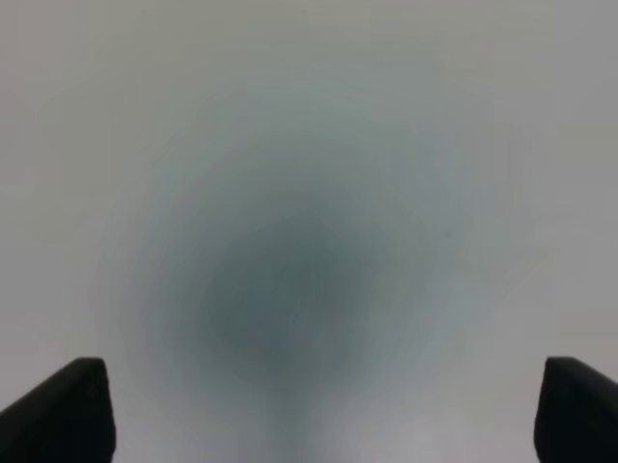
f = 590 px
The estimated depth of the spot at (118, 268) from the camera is 11.0 inches.
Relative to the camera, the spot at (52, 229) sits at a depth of 11.1 inches.
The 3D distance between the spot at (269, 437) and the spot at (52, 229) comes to 5.5 inches.
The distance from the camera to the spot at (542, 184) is 11.6 inches.
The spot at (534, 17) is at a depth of 12.4 inches.
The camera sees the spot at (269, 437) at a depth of 10.3 inches.
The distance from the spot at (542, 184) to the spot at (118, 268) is 8.3 inches.
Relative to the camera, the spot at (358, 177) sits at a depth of 11.5 inches.
